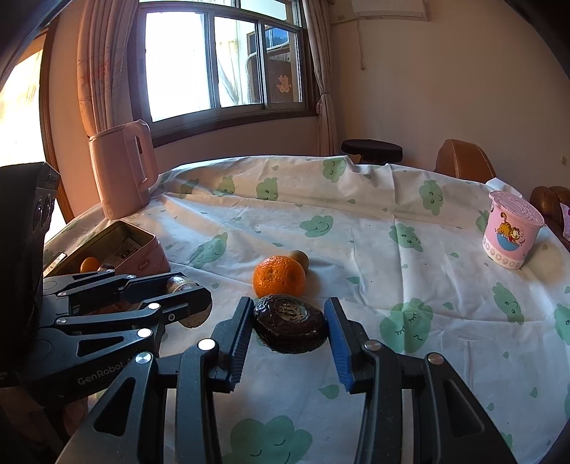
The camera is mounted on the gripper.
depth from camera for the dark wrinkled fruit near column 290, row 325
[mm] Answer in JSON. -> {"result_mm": 103}
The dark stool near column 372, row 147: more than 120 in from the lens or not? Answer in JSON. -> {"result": false}
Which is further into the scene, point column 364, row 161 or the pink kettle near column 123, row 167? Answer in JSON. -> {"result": "point column 364, row 161"}
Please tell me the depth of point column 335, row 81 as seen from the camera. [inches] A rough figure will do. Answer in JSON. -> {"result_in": 75}
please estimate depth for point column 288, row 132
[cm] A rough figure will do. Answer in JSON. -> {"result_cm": 183}
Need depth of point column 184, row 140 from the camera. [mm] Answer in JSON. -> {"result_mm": 1128}
